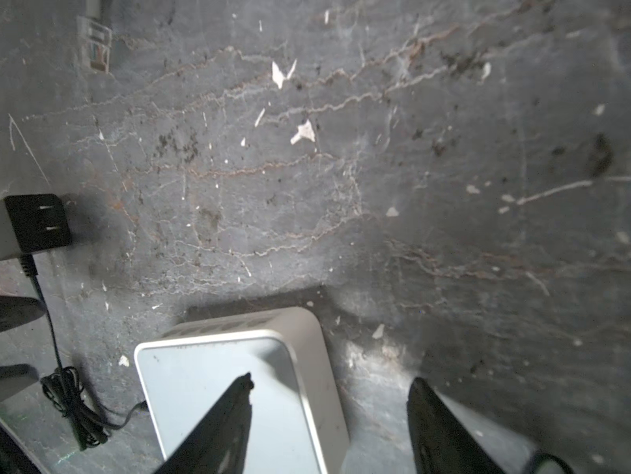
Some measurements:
Across and up/down, how far is the black two-pronged power adapter near (28, 225) from where the TCP is pointing? A rough figure will do.
Answer:
left by 19cm and up by 2cm
how much further does the gripper need to advance to be level with the black two-pronged power adapter near (28, 225)
A rough figure will do.
Answer:
10cm
Where does the lid near (196, 385) sit, left or right, with respect to the gripper?
Answer:
left
